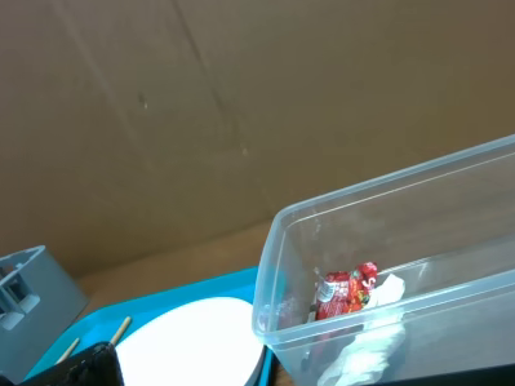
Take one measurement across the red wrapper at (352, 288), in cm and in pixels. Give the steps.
Real size ≈ 5.8 cm
Edge pixels: (316, 299), (374, 282)
Apparent size = √((374 - 316)² + (299 - 282)²) = 60 px
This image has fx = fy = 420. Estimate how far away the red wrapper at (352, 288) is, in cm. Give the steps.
Distance = focal length × real size / apparent size = 420 × 5.8 / 60 = 40.6 cm
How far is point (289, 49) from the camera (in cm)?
54.9
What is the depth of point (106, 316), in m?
0.54
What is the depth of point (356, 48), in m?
0.55
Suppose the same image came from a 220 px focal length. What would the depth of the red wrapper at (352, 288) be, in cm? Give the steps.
Distance = focal length × real size / apparent size = 220 × 5.8 / 60 = 21.3 cm
